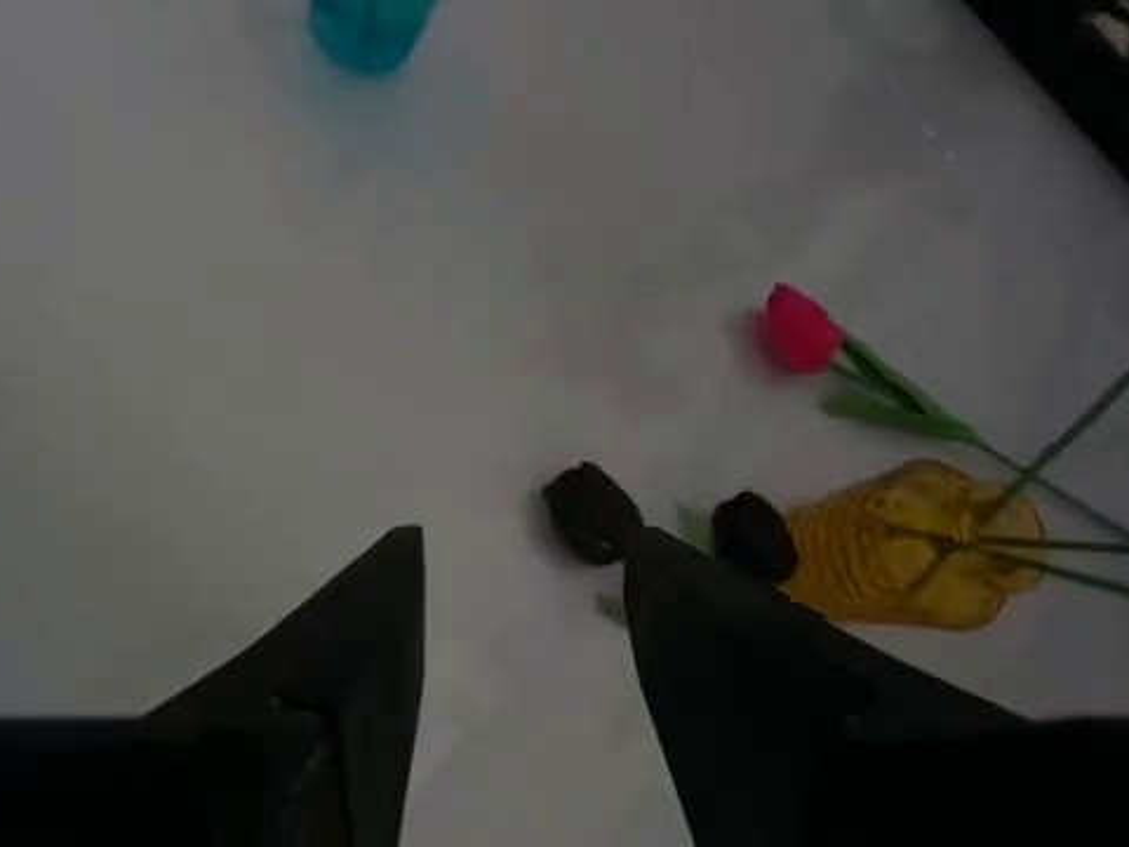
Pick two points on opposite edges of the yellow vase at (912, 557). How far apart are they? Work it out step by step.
Real span ~ 7.1 cm
Edges: (907, 625), (920, 459)
Span in pixels = sqrt((920 - 907)**2 + (625 - 459)**2) = 167 px
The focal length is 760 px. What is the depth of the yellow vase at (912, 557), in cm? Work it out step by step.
Depth = focal length * real span / span in pixels = 760 * 7.1 / 167 = 32.3 cm
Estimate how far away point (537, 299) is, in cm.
38.5
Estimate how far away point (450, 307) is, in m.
0.37
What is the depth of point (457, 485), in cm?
34.6
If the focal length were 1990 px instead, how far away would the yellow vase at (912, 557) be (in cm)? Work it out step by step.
Depth = focal length * real span / span in pixels = 1990 * 7.1 / 167 = 84.6 cm
